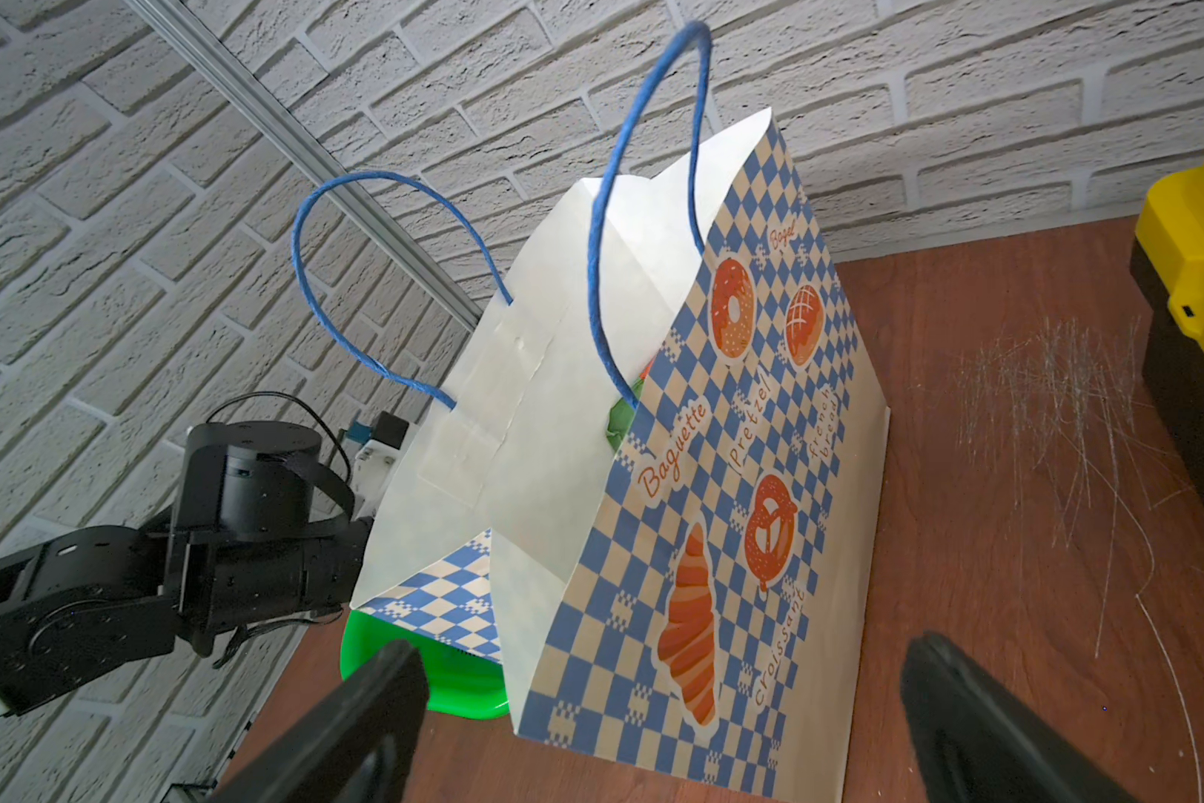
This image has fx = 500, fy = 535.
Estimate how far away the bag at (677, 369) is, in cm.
21.1
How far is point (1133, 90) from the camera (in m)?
0.403
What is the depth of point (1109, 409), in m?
0.360
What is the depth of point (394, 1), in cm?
53.5
